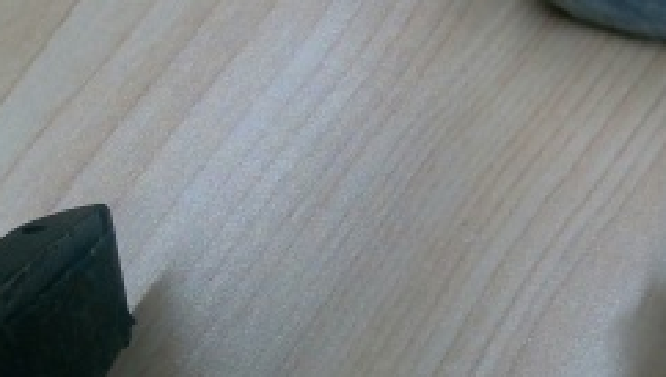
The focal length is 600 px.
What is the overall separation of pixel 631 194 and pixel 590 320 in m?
0.025

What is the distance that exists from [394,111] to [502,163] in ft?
0.072

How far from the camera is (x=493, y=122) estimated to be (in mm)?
110

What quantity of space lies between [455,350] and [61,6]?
0.340 feet

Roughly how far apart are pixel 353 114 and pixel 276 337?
0.043 meters

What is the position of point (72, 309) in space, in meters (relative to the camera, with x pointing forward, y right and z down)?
(0.073, -0.031, 0.015)

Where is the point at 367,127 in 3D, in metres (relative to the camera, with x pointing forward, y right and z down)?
(0.111, 0.007, -0.011)

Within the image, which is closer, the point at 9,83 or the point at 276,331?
the point at 276,331

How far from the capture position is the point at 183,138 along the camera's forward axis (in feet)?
0.369

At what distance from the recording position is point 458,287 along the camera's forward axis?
0.316ft

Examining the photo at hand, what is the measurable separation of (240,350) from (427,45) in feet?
0.222

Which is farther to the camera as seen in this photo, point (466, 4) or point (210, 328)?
point (466, 4)

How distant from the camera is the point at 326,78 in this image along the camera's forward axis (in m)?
0.117

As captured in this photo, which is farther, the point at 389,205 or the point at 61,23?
the point at 61,23

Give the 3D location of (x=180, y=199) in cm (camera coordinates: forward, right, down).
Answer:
(10.7, -2.6, 0.2)

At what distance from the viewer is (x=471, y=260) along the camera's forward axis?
0.098 m

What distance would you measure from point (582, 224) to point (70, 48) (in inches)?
4.05

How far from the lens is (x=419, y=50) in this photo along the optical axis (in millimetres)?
118

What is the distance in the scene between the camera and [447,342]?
0.093 metres

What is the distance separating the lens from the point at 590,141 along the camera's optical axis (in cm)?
10.7

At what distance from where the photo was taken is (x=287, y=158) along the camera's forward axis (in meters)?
0.109
